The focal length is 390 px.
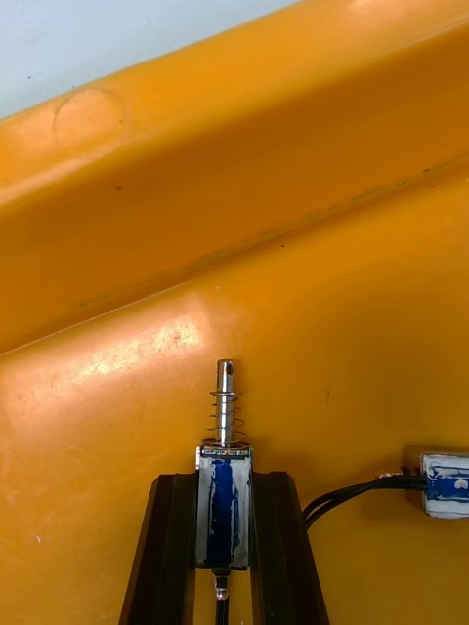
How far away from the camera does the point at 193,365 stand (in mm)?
118

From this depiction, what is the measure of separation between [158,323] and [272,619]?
3.12 inches

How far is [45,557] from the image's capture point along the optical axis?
0.113 meters

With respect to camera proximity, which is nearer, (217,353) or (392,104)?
(392,104)

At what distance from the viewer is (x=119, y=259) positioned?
0.091 meters

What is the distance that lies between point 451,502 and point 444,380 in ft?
0.109

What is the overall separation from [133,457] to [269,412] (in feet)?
0.142

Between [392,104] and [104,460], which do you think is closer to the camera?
[392,104]

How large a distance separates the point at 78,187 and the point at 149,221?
0.065 feet

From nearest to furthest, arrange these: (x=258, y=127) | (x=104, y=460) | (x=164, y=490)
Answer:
1. (x=258, y=127)
2. (x=164, y=490)
3. (x=104, y=460)

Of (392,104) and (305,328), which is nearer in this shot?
(392,104)

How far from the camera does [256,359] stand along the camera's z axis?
0.386 ft

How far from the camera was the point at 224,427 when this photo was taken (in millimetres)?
108

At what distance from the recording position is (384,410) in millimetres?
113

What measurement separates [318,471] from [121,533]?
0.200 feet

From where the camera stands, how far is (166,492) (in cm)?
9.4

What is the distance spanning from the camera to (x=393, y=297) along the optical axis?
4.63 inches

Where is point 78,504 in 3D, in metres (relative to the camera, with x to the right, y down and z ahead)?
(-0.044, 0.061, 0.115)

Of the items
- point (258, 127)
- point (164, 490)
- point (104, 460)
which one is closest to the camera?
point (258, 127)

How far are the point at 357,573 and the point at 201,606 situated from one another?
0.149 ft

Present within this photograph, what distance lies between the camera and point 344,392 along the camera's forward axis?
115 millimetres

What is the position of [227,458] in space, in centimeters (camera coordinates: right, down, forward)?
(0.1, 4.2, 10.2)

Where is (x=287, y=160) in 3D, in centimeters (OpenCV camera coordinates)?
(1.3, -2.9, 7.7)
